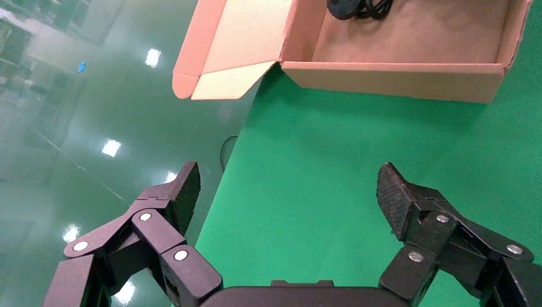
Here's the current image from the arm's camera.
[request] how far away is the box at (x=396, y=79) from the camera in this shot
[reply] ~23.5 cm
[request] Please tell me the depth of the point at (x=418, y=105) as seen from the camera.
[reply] ~25.3 cm
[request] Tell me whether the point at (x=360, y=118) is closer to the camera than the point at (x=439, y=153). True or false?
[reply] false
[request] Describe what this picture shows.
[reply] A black two-fingered gripper is open above a green surface, with an open cardboard box holding a black item near the top and a shiny greenish floor to the left.
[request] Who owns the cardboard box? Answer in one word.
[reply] Unknown
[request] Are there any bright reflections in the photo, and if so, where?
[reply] Yes, bright light reflections show on the shiny floor at the left.
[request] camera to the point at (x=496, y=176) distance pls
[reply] ~21.6 cm
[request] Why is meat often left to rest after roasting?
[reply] Resting helps the meat hold on to its juices when it is cut.
